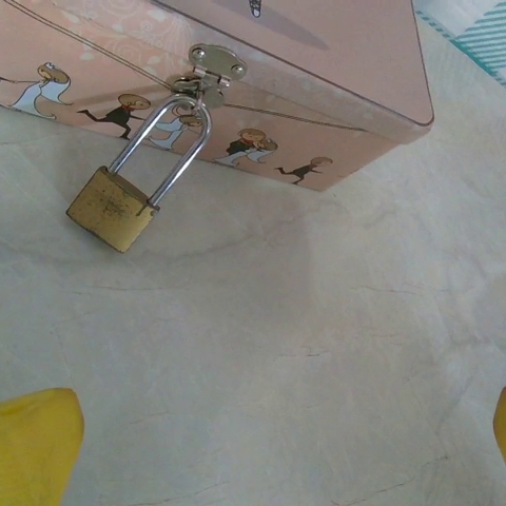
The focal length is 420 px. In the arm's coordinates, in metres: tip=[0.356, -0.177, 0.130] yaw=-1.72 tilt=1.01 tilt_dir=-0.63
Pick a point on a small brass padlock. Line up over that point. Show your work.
Small brass padlock: pixel (111, 209)
Going straight down, the gripper lands at: (133, 418)
Gap right in the picture ≈ -0.026 m
Gap up in the picture ≈ 0.082 m
Picture right, in the arm's axes = (cos(yaw), sin(yaw)) = (cos(-1.72), sin(-1.72)) = (-0.149, -0.989)
Picture up, in the arm's axes = (-sin(yaw), cos(yaw)) = (0.989, -0.149)
Move = gap right × picture right + gap up × picture up = -0.026 × (-0.149, -0.989) + 0.082 × (0.989, -0.149) = (0.085, 0.013) m
Target = tip + move = (0.356, -0.177) + (0.085, 0.013) = (0.441, -0.164) m
Distance to move = √(0.085² + 0.013²) = 0.086 m
Lined up before moving (within 0.02 m)? 0.086 ≥ 0.02, so no
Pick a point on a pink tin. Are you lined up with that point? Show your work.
Pink tin: pixel (299, 63)
Going straight down, the gripper lands at: (133, 418)
Gap right in the picture ≈ 0.021 m
Gap up in the picture ≈ 0.132 m
Picture right, in the arm's axes = (cos(yaw), sin(yaw)) = (cos(-1.72), sin(-1.72)) = (-0.149, -0.989)
Picture up, in the arm's axes = (-sin(yaw), cos(yaw)) = (0.989, -0.149)
Move = gap right × picture right + gap up × picture up = 0.021 × (-0.149, -0.989) + 0.132 × (0.989, -0.149) = (0.127, -0.040) m
Target = tip + move = (0.356, -0.177) + (0.127, -0.040) = (0.483, -0.217) m
Distance to move = √(0.127² + (-0.040)²) = 0.133 m
Lined up (within 0.02 m)? 0.133 ≥ 0.02, so no
